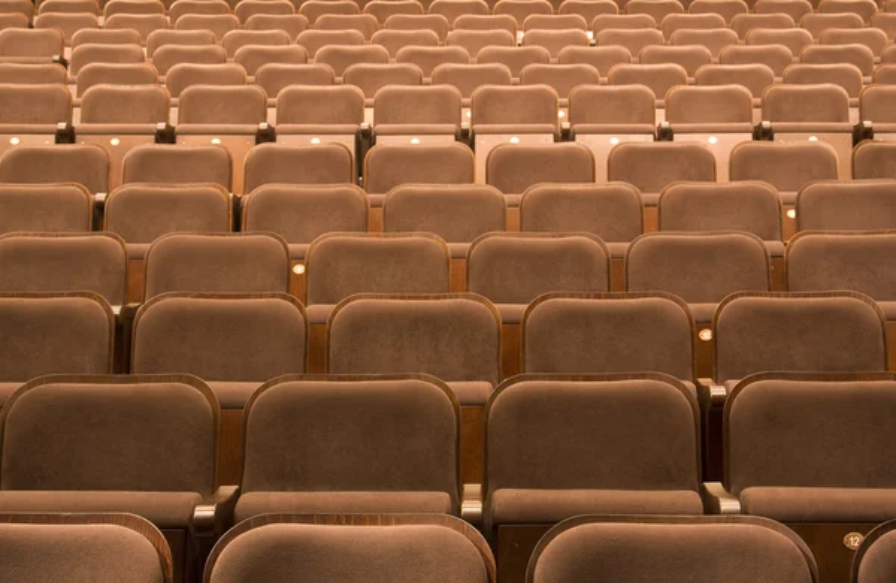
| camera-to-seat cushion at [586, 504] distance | 3.74 metres |
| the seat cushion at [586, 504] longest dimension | 0.48 metres |
